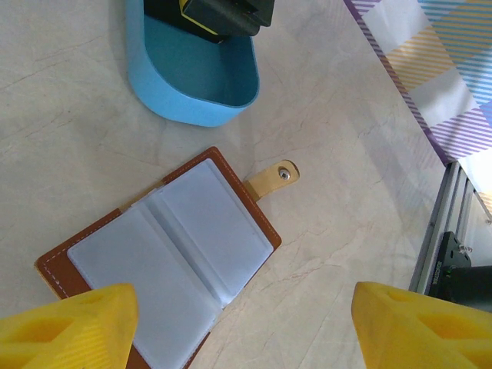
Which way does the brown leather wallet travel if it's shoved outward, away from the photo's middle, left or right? Left
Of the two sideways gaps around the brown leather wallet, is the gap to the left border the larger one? No
